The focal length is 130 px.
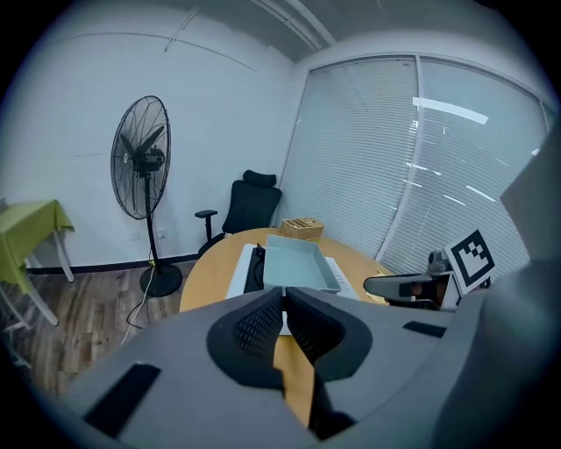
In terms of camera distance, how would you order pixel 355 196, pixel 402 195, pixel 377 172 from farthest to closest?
1. pixel 355 196
2. pixel 377 172
3. pixel 402 195

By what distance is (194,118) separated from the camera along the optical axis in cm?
79.5

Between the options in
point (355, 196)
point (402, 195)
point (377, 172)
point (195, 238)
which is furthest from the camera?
point (195, 238)

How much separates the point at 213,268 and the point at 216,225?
1.064 metres

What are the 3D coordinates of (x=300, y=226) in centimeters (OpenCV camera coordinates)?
(10.6, 1.7, 74.9)

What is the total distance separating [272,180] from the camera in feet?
4.353

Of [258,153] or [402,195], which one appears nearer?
[402,195]

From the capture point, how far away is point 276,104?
3.589 ft

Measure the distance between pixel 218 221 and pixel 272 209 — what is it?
58.3cm

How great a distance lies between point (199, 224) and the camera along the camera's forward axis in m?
1.207

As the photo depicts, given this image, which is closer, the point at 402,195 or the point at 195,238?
the point at 402,195

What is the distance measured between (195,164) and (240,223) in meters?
0.683

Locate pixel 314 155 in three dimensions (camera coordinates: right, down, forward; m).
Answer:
(0.283, -0.593, 1.061)

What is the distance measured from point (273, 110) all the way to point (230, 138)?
543 mm

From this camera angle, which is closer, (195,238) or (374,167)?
(374,167)

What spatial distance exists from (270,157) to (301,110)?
0.591m

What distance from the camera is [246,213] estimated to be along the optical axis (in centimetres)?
127.0

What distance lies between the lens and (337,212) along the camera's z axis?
956 millimetres

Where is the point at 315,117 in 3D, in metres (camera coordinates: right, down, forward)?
(0.306, -0.971, 1.005)

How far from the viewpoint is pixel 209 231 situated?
102.5 cm

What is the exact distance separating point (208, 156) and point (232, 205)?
51.2 centimetres

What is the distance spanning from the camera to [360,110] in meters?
0.713

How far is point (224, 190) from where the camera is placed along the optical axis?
1240 mm
